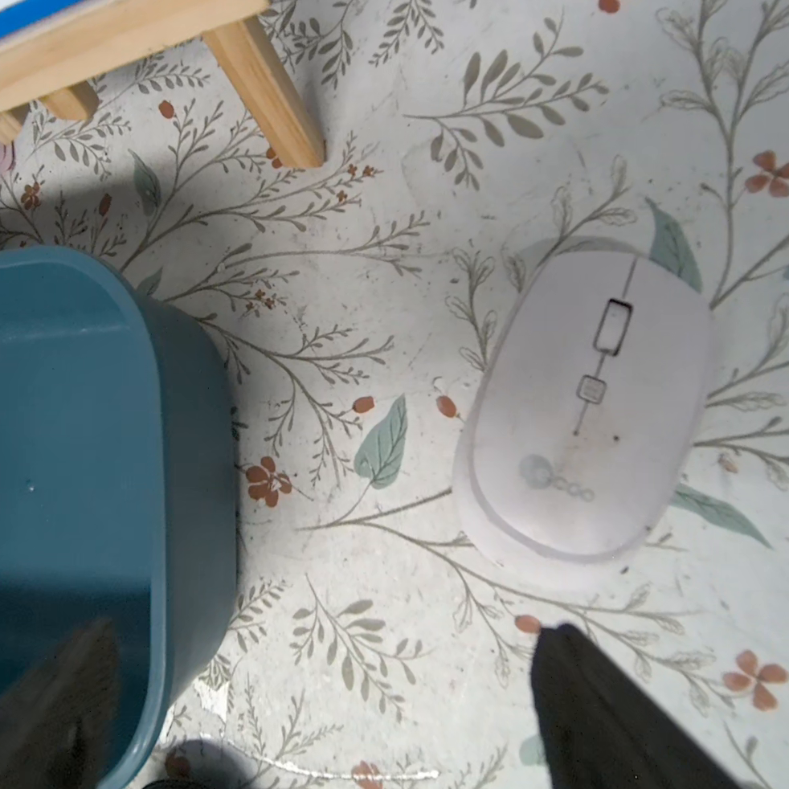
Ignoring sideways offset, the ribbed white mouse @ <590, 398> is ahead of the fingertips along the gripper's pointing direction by 0.070 metres.
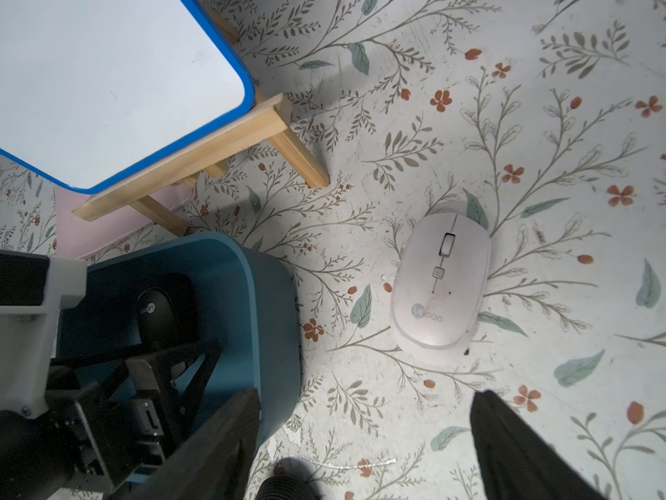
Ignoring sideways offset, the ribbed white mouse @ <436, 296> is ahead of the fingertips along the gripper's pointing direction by 0.087 metres.
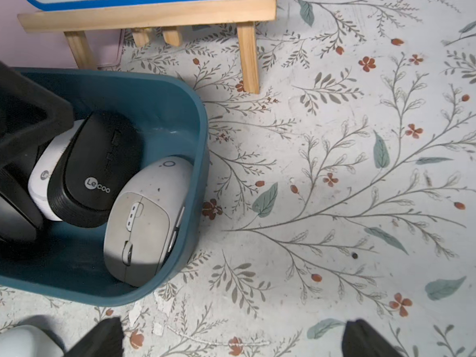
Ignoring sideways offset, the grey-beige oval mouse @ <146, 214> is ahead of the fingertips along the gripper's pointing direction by 0.113 metres.
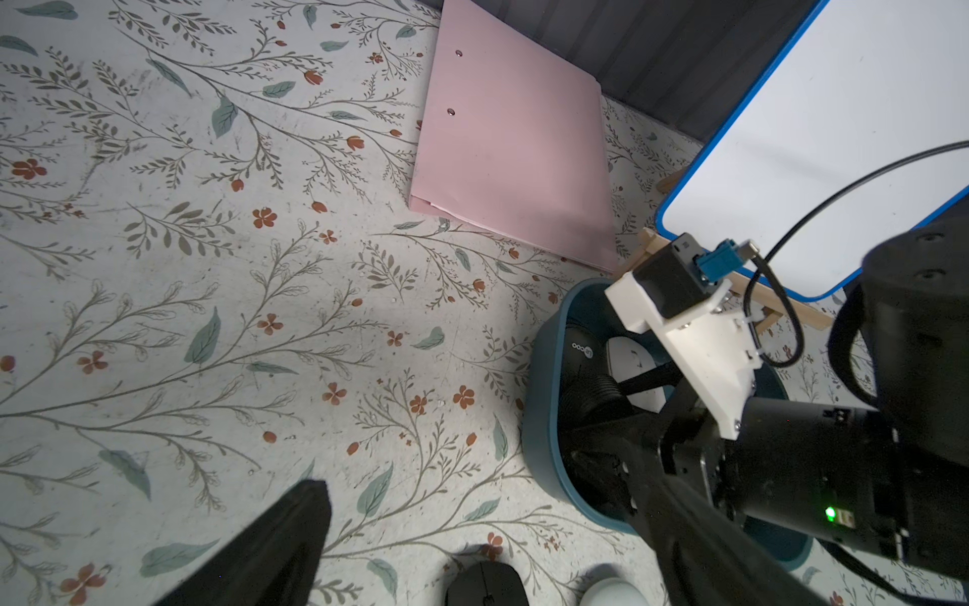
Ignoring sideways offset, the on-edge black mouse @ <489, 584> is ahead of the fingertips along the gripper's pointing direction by 0.051 metres.
